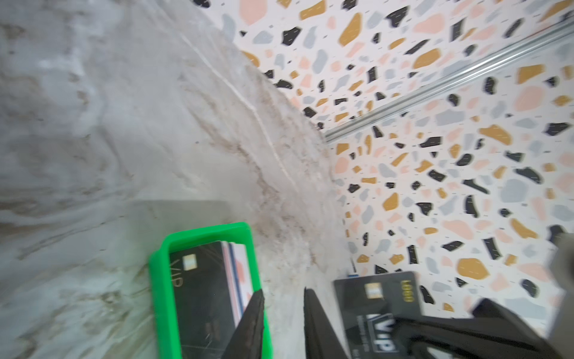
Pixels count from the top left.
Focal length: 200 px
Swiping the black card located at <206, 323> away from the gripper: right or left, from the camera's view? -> left
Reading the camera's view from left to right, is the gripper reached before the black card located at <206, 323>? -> no
